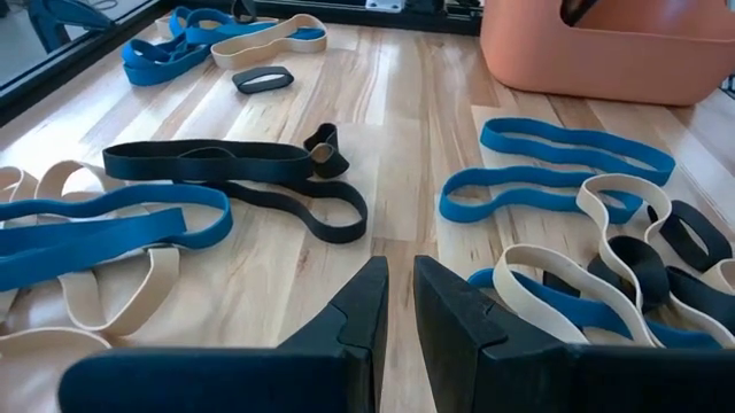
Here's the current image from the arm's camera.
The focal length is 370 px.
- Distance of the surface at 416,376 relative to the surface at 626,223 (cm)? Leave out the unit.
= 19.8
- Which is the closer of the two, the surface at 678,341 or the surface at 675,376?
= surface at 675,376
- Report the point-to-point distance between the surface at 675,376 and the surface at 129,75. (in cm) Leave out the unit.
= 45.8
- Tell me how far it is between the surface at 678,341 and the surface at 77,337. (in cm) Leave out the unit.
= 30.2
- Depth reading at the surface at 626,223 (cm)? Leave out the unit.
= 26.8
